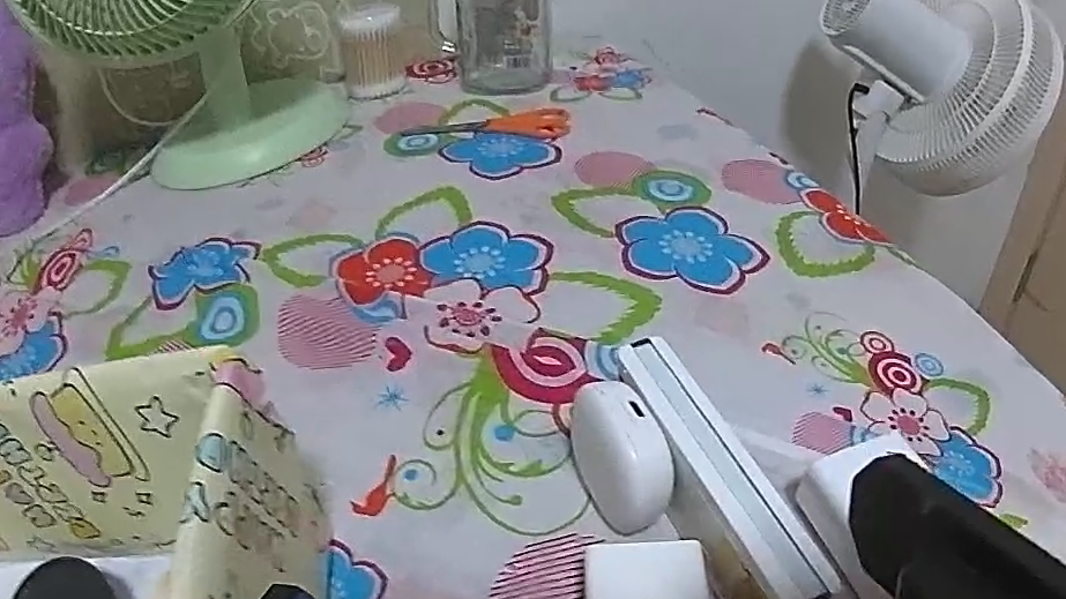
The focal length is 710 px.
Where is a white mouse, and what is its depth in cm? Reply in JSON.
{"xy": [623, 454], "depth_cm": 23.1}
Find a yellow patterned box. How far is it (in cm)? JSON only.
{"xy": [16, 477], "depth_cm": 18.5}
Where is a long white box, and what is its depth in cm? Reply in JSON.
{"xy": [727, 500], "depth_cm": 21.6}
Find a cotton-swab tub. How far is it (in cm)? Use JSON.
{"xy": [371, 50], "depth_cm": 53.0}
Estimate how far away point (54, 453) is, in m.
0.18
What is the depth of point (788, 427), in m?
0.29
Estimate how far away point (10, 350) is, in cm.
32.8
